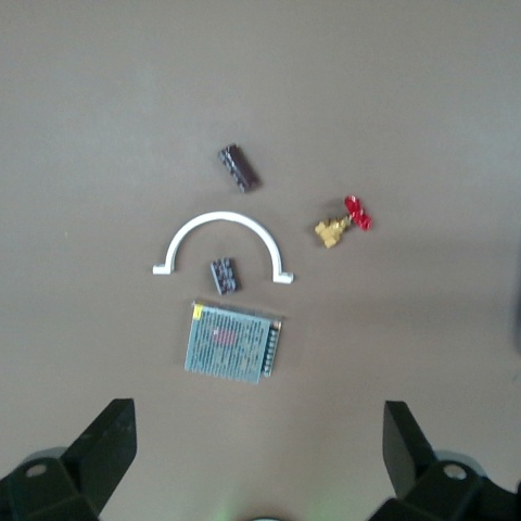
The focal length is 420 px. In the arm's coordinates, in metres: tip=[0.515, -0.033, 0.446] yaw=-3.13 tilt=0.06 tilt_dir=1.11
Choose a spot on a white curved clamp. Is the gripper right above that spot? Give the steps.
White curved clamp: pixel (280, 277)
Where the gripper would land: (287, 262)
Error right in the picture: about -0.010 m
Error up in the picture: about -0.017 m
Picture right, in the arm's axes = (cos(yaw), sin(yaw)) = (cos(-3.13), sin(-3.13)) = (-1.000, -0.012)
Picture up, in the arm's axes = (-sin(yaw), cos(yaw)) = (0.012, -1.000)
Move = error right * picture right + error up * picture up = -0.010 * (-1.000, -0.012) + (-0.017) * (0.012, -1.000) = (0.010, 0.017) m
New position = tip + move = (0.515, -0.033) + (0.010, 0.017) = (0.525, -0.016) m
Distance to move = sqrt(0.010^2 + 0.017^2) = 0.01972 m
Lined up (within 0.02 m)? 0.01972 < 0.02, so yes
